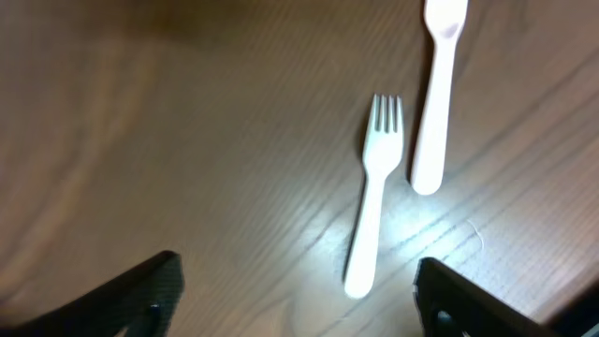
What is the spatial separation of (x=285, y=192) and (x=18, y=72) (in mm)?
193

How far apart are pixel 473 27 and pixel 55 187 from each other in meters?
0.309

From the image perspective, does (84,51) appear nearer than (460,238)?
Yes

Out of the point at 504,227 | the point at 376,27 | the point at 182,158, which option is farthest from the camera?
the point at 504,227

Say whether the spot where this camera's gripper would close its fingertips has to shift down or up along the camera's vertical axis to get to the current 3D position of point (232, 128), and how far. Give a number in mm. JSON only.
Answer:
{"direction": "up", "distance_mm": 61}

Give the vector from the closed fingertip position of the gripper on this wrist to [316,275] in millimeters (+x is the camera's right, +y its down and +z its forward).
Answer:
(17, 54, 153)

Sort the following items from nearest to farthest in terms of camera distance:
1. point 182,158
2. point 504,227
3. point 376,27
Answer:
point 376,27 < point 182,158 < point 504,227

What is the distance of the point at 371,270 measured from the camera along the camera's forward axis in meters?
0.243

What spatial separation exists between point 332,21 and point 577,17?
15.7 cm

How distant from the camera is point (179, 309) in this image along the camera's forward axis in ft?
0.836

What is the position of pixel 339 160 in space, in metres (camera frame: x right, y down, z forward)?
(0.030, -0.005, 0.218)

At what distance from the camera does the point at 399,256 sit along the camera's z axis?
0.244 m

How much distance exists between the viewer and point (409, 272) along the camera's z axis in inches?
9.79

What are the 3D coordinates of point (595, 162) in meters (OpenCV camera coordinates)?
(0.221, -0.003, 0.223)

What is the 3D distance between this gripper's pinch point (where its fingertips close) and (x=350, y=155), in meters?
0.135

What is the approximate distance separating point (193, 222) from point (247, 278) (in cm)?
6.4

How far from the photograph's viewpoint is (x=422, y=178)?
22.0cm

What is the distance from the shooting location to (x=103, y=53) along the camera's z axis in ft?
0.634

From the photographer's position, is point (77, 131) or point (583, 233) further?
point (583, 233)

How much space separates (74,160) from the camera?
0.702 feet

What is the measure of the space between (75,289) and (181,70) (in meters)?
0.201

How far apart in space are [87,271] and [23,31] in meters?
0.177

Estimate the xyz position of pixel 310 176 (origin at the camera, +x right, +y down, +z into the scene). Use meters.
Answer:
(0.010, 0.007, 0.221)

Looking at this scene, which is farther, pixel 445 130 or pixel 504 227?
pixel 504 227

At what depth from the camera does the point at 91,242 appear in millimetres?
234

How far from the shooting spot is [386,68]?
0.655 feet

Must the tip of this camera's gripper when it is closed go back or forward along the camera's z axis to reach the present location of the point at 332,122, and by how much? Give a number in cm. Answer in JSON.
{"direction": "forward", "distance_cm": 11.5}
